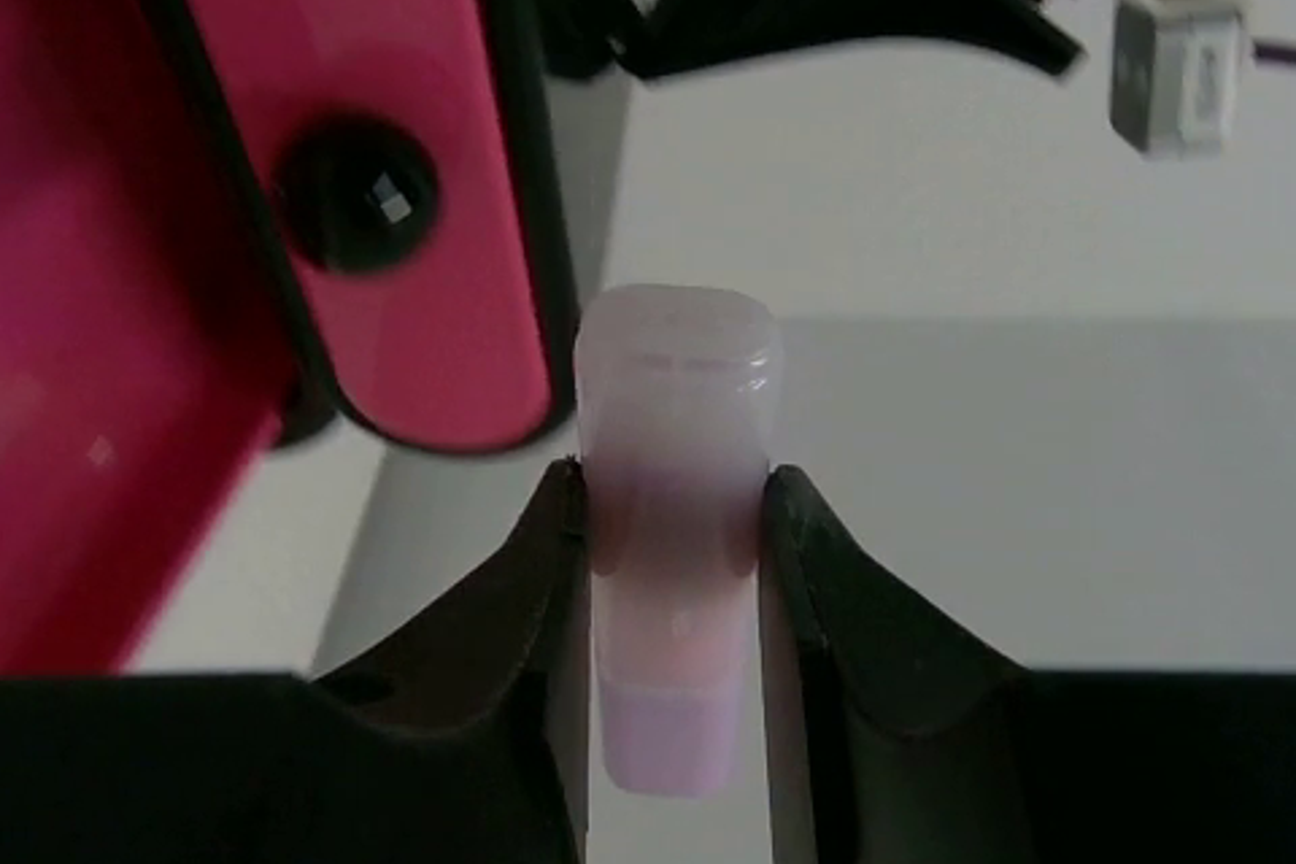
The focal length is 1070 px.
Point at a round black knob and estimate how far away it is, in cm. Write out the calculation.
Pixel: (360, 187)
Edge pixels: (333, 119), (383, 267)
Span in the image = √((383 − 333)² + (267 − 119)²) = 156 px
True span ≈ 2.9 cm
Distance = focal length × true span ÷ span in the image = 1070 × 2.9 ÷ 156 = 19.9 cm
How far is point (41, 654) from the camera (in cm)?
25.4
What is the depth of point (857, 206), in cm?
73.9
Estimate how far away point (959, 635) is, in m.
0.090
